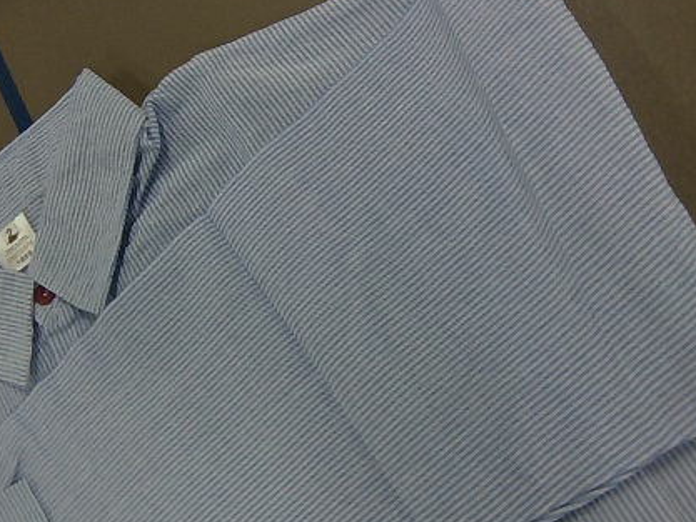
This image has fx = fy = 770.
(1) Which one is closer up, the spot at pixel [222, 312] or the spot at pixel [623, 337]?
Solution: spot at pixel [623, 337]
(2) Let me check the distance from the spot at pixel [336, 317] to the spot at pixel [623, 337]. [mm] Number only.
Solution: 112
(3) What depth does the camera see the spot at pixel [309, 239] at? [mm] Number only.
Solution: 335
(4) what depth is the spot at pixel [336, 317] at
[mm] Number only.
Solution: 327
(5) Estimate how far the spot at pixel [152, 506] lies from the spot at pixel [309, 239] in the physical scene. [mm] Number only.
Solution: 139
(6) Please tell me the depth of the spot at pixel [468, 407] as seen from the camera. [mm] Number only.
Solution: 308
